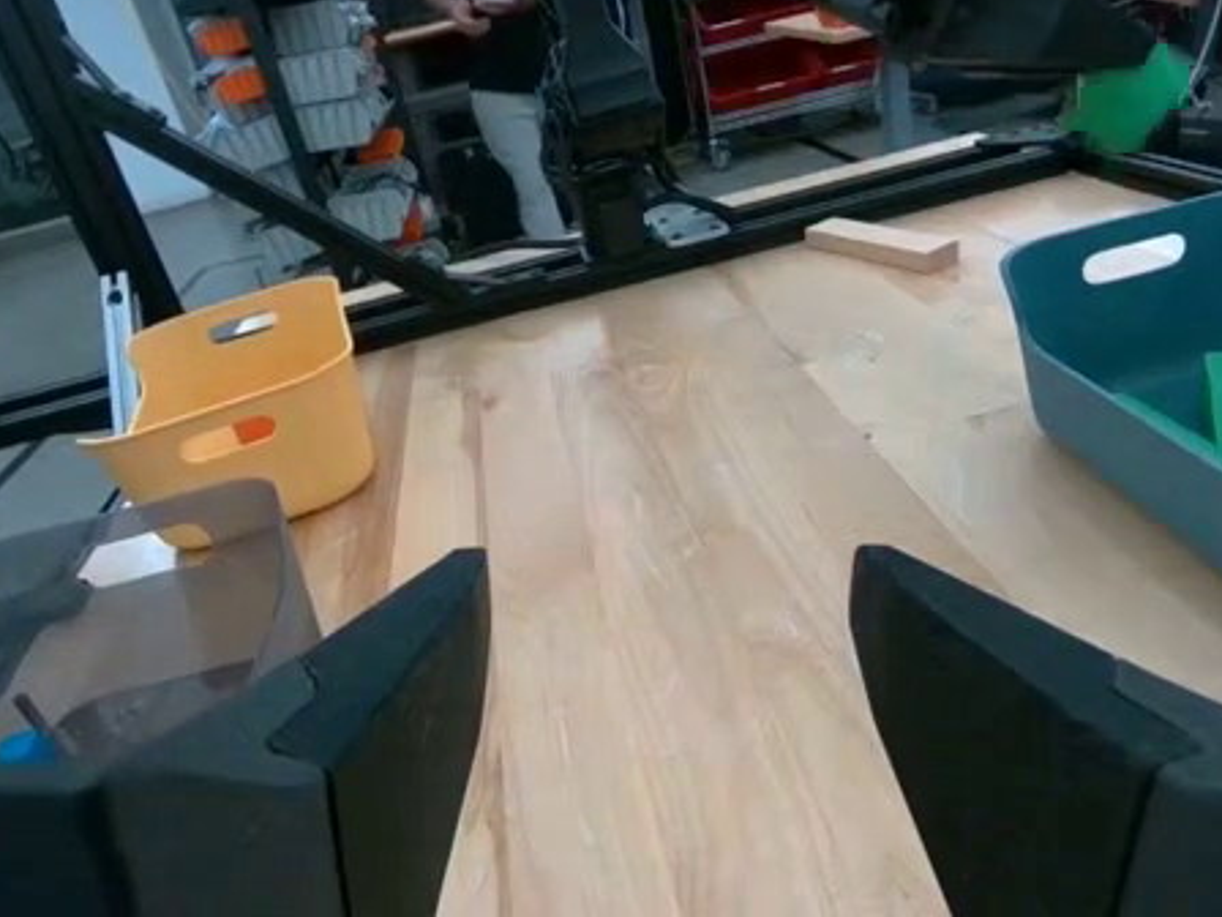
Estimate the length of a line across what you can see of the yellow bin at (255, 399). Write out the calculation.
Actual size ≈ 13.2 cm
Edge pixels: (89, 450), (359, 382)
Size in pixels = √((359 - 89)² + (450 - 382)²) = 278 px
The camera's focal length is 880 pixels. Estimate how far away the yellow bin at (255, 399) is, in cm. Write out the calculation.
Distance from the camera = focal length · actual size / size in pixels = 880 · 13.2 / 278 = 41.8 cm
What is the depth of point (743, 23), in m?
3.67
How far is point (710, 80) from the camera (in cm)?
389.0
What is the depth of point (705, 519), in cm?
39.1
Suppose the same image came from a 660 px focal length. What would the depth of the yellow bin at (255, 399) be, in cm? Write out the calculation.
Distance from the camera = focal length · actual size / size in pixels = 660 · 13.2 / 278 = 31.3 cm
